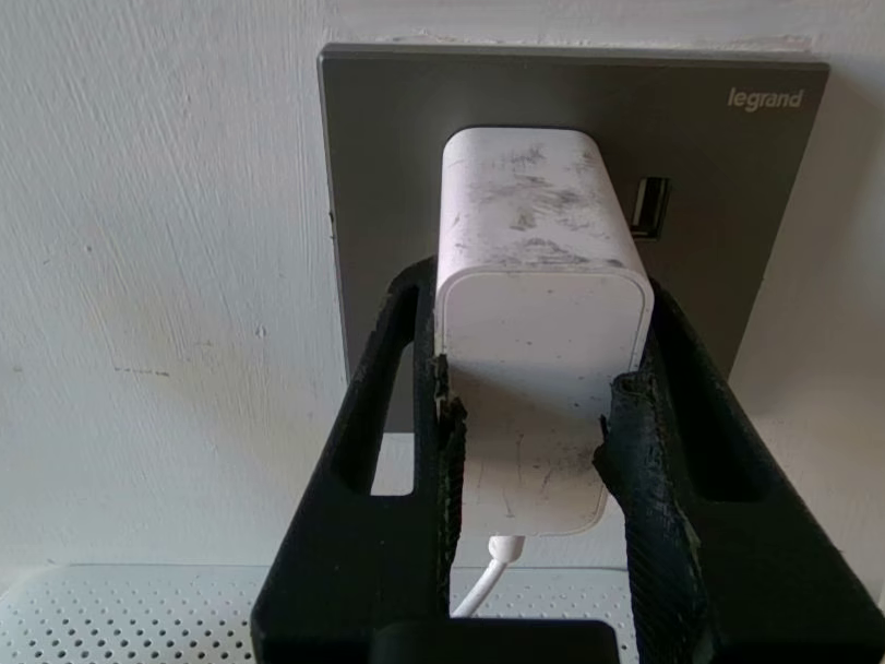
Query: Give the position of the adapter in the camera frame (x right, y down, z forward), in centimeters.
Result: (1.0, -1.0, 9.9)
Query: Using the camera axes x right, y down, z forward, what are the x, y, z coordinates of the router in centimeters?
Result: (-9.9, 8.6, 20.2)
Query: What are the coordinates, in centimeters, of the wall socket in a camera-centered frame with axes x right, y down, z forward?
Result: (-1.5, -3.3, 12.8)
